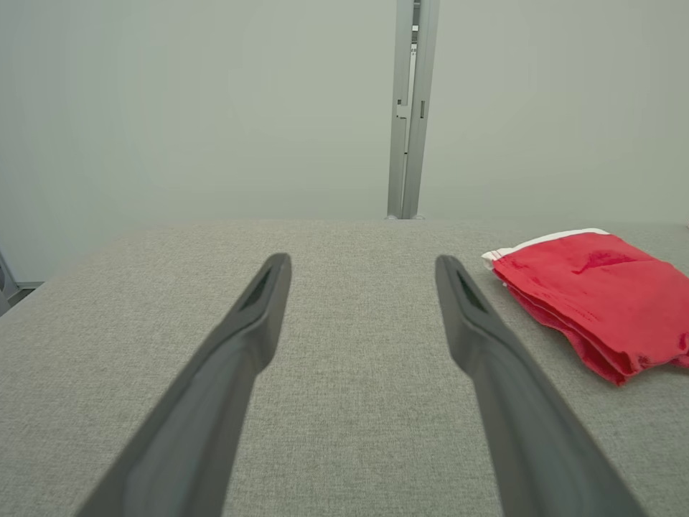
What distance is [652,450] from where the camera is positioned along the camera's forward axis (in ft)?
0.69

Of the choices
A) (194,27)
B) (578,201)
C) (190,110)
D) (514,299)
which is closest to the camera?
(514,299)

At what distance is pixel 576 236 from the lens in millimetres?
346

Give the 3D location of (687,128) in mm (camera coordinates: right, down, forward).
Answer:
(785, -298, 739)

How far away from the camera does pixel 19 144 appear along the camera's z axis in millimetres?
760

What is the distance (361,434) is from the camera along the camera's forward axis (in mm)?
225

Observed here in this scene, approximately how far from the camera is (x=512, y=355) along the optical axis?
74 millimetres

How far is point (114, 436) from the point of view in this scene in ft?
0.74

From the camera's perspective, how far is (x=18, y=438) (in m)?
0.23

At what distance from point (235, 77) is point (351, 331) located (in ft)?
2.07

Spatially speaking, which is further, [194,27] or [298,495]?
[194,27]

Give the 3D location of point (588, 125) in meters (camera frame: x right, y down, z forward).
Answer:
(0.542, -0.296, 0.741)

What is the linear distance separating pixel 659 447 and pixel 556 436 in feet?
0.79

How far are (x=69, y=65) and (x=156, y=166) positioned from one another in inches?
9.82

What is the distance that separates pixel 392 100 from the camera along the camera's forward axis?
721 millimetres

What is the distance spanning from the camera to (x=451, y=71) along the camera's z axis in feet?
2.27

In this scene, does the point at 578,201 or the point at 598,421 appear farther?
the point at 578,201

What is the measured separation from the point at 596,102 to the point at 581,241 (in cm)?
58.6

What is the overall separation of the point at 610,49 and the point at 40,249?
139.1 centimetres

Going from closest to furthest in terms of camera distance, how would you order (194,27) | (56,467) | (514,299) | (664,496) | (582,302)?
(664,496) → (56,467) → (582,302) → (514,299) → (194,27)

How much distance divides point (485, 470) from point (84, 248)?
3.346 feet

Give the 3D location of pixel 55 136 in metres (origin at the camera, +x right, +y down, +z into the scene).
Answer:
(-0.638, -0.271, 0.752)

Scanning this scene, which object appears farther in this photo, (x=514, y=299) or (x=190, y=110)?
(x=190, y=110)
